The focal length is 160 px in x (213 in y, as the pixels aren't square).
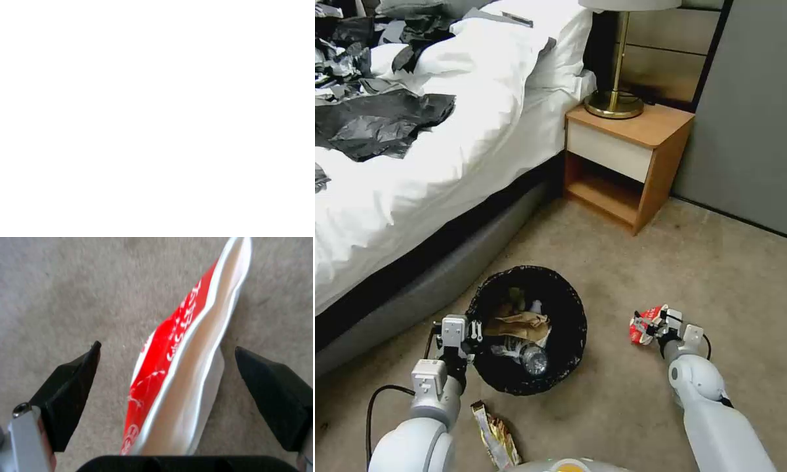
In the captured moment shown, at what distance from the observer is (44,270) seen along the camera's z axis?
237mm

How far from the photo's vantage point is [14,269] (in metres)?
0.246

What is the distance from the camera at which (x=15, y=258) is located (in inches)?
9.98

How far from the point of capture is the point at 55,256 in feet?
0.786
